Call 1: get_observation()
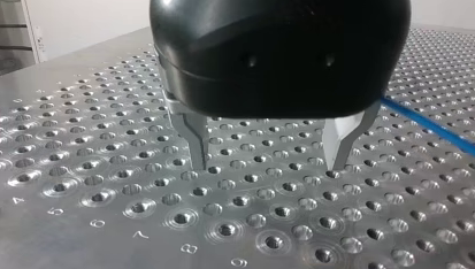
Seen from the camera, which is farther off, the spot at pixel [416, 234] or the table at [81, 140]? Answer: the table at [81, 140]
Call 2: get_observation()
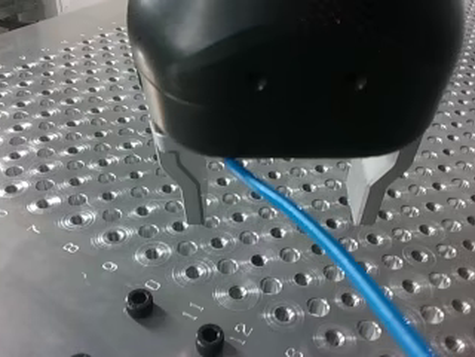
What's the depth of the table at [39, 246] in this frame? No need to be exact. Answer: 188 millimetres
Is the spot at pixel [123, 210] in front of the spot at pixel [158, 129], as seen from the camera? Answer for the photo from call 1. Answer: yes
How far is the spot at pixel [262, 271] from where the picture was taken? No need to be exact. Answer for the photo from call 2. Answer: 185 millimetres
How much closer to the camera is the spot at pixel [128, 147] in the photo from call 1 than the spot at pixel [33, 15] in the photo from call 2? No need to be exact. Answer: 1787 millimetres
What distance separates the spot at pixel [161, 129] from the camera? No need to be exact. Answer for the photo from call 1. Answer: 220 millimetres
